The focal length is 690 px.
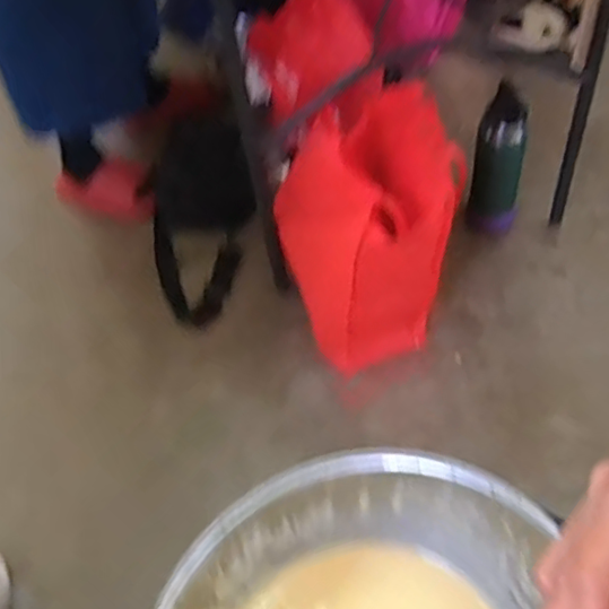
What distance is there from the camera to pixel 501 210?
1.348 m

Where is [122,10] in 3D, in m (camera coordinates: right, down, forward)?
(-0.395, -0.642, 1.605)

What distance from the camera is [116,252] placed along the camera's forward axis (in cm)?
142.5

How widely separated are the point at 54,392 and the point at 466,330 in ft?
2.427

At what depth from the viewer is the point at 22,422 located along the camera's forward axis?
121.0cm

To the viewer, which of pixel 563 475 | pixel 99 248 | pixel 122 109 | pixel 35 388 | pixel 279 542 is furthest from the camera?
pixel 122 109

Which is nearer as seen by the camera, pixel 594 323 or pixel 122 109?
pixel 594 323

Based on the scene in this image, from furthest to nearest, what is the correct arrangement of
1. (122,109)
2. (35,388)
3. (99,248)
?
1. (122,109)
2. (99,248)
3. (35,388)

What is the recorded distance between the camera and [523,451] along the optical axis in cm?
107.9

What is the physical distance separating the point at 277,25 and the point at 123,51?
1.153ft

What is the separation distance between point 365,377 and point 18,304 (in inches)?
26.96

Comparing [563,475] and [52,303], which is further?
[52,303]

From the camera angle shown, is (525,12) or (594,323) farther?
(525,12)

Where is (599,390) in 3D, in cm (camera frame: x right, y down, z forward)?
(50.9, 14.8, 114.2)

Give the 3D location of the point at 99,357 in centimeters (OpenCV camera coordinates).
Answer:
(-37.3, 10.0, 129.5)

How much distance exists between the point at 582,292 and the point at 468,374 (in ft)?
0.988

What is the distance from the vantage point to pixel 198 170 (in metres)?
1.570

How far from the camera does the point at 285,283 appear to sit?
131.5 centimetres

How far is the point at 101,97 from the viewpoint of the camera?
1611 millimetres

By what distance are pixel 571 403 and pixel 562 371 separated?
2.70 inches

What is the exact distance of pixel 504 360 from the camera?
1189mm

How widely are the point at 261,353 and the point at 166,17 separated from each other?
115.3 centimetres

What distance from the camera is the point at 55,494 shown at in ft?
3.639
